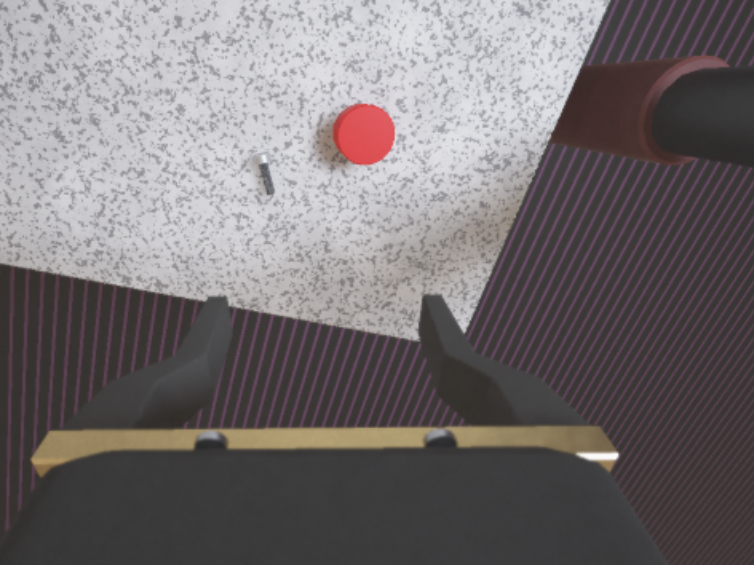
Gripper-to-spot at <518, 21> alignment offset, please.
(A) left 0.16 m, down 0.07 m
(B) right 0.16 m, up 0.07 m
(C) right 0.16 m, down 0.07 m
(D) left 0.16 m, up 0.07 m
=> (B)
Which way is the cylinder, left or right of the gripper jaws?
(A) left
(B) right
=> (B)
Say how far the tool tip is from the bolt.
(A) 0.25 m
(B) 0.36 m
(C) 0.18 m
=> (A)
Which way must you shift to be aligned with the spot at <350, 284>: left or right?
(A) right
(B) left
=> (A)
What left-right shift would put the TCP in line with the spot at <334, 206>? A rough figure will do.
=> Right 0.01 m.
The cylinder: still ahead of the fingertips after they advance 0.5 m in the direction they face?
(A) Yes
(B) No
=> (B)
